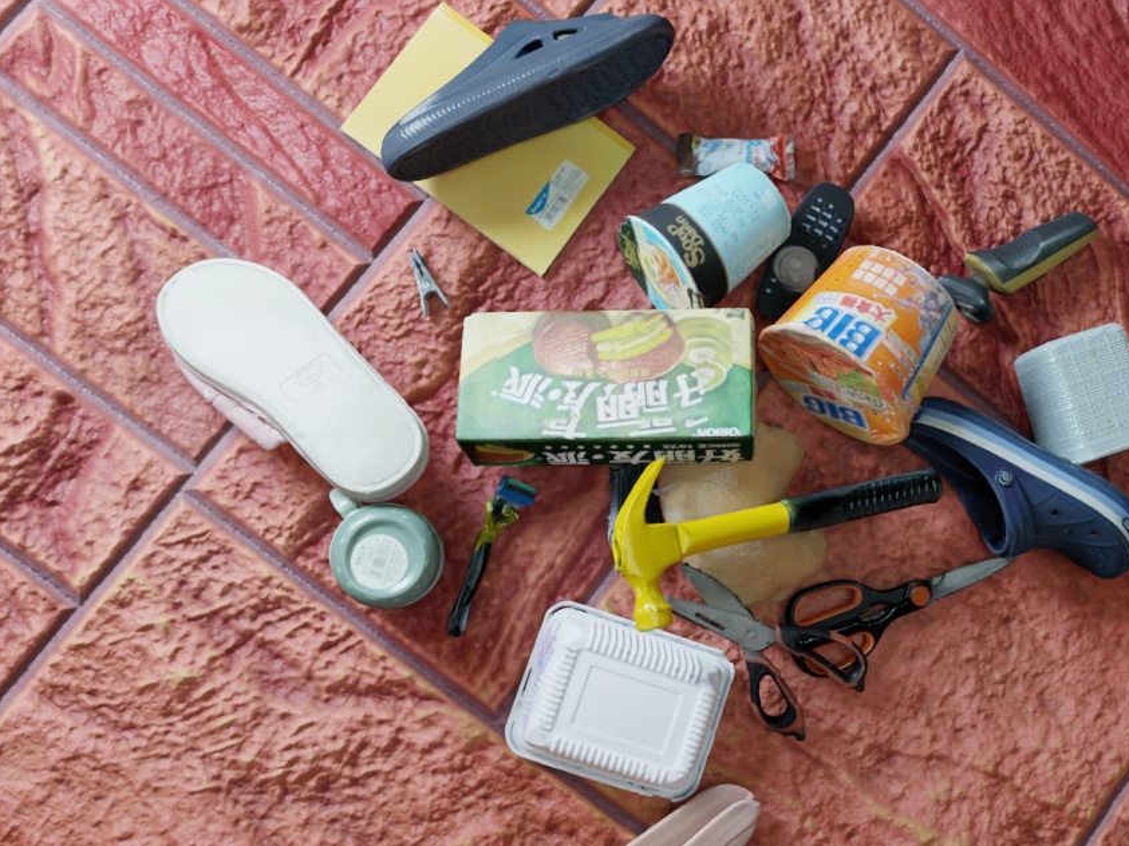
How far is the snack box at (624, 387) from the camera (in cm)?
100.2
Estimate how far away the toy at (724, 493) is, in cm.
104.9
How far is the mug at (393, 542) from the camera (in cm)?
97.6
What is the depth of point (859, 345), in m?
0.989
